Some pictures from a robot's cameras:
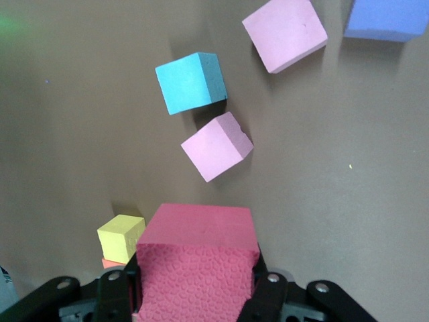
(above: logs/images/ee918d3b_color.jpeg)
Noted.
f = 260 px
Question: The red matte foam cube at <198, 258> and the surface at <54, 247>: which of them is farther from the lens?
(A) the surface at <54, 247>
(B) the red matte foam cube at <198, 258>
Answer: (A)

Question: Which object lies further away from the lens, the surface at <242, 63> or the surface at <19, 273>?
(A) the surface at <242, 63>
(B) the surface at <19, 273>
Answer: (B)

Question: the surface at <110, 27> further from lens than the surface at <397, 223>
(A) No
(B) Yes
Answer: (B)

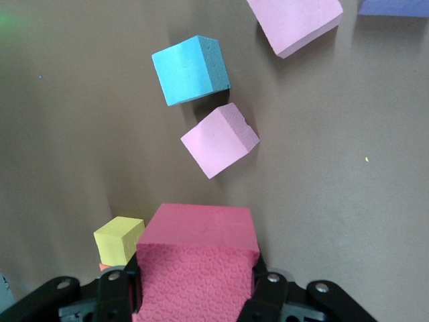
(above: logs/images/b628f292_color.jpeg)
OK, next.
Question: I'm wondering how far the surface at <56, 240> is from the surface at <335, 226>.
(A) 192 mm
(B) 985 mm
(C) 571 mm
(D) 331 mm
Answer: (C)

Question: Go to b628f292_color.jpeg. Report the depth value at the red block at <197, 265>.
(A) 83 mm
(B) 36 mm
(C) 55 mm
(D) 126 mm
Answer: (D)

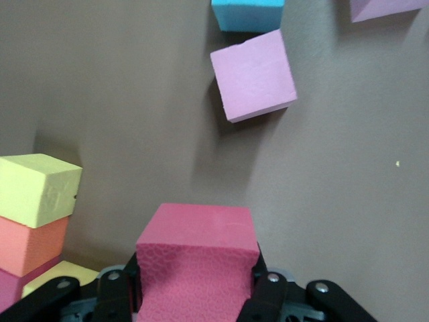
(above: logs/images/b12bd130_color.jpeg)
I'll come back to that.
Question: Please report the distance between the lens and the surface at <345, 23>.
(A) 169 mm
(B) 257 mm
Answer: (B)

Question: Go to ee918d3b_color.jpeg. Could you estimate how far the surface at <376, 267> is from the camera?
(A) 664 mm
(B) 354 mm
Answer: (B)

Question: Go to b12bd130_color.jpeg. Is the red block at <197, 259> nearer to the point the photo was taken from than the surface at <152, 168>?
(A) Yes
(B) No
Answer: (A)

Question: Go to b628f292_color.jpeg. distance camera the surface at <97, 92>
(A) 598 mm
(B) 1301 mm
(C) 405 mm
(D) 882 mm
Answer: (C)

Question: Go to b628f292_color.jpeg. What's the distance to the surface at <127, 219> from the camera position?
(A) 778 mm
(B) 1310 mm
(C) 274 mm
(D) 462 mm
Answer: (D)

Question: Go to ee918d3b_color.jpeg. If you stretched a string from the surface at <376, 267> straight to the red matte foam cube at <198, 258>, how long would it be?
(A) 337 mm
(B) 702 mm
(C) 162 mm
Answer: (A)

